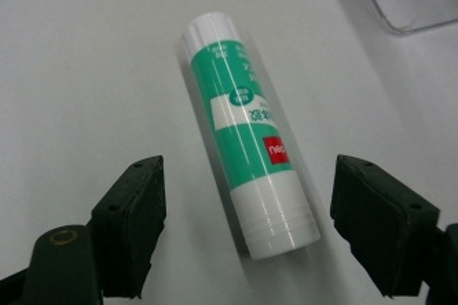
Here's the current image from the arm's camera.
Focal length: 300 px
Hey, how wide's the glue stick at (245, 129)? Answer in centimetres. Probably around 2.2 centimetres.
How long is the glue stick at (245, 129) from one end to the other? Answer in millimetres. I'd guess 95 millimetres.
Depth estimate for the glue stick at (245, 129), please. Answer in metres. Its depth is about 0.106 metres.
